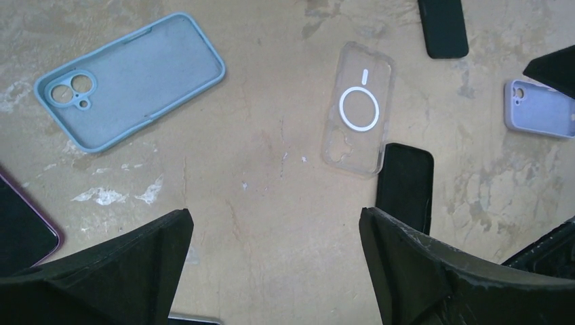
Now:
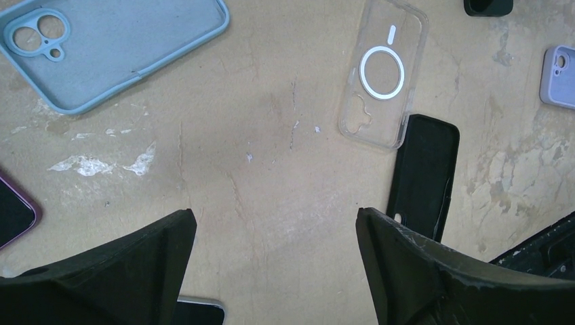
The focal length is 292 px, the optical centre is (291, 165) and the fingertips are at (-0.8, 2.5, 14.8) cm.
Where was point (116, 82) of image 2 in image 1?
[131, 125]
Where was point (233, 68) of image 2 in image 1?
[229, 110]
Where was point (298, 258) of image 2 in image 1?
[292, 278]
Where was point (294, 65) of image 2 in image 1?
[281, 105]
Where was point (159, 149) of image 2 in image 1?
[165, 180]
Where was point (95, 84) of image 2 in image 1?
[114, 128]
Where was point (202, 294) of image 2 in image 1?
[203, 312]
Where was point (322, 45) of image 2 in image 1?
[305, 88]
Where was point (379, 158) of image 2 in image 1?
[361, 183]
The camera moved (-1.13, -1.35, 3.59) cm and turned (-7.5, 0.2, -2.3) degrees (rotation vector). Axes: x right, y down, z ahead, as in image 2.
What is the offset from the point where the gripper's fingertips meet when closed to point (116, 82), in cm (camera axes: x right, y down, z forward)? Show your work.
Match in image 1: (131, 125)
Lens distortion: small
Corrected for the turn = (131, 125) rotated by (7.5, -0.2, 2.3) degrees = (128, 78)
Shift in x = 128 − 116 = 12 px
Pixels from centre = 128 − 291 = -163 px
Depth = (focal length × move right − pixels from centre × move ahead) / shift = (292 × (-1.13) − (-163) × 3.59) / 12 = (-329.96 − (-585.17)) / 12 = 255.21 / 12 = 21.3 cm
Right of the camera ≈ -13.0 cm
Down from the camera ≈ -6.1 cm
From the fingertips = (right, down, depth) − fingertips = (-13.0, -6.1, 21.3) − (-0.8, 2.5, 14.8) = (-12.2, -8.6, 6.5) cm
Between the fingers? no
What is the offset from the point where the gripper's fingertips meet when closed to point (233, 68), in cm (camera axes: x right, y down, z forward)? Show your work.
Match in image 1: (229, 110)
Lens distortion: small
Corrected for the turn = (229, 110) rotated by (7.5, -0.2, 2.3) degrees = (229, 67)
Shift in x = 229 − 233 = -4 px, too small to triangulate
Depth ≈ 25.2 cm
Right of the camera = (x − centre x) × depth / focal length = (233 − 291) × 25.2 / 292 = -5.0 cm
Down from the camera = (y − centre y) × depth / focal length = (68 − 165) × 25.2 / 292 = -8.4 cm
From the fingertips = (right, down, depth) − fingertips = (-5.0, -8.4, 25.2) − (-0.8, 2.5, 14.8) = (-4.2, -10.9, 10.4) cm
Between the fingers? no
